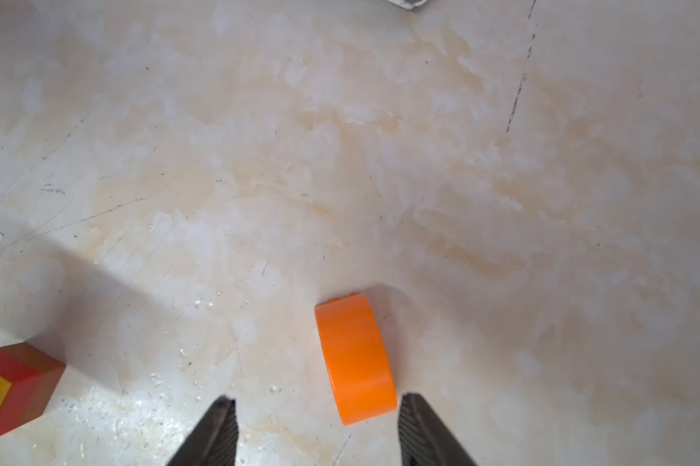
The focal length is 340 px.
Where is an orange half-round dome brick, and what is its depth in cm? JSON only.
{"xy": [356, 358], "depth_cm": 18.0}
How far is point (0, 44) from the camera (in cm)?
24.2
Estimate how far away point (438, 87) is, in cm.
23.8
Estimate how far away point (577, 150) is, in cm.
23.1
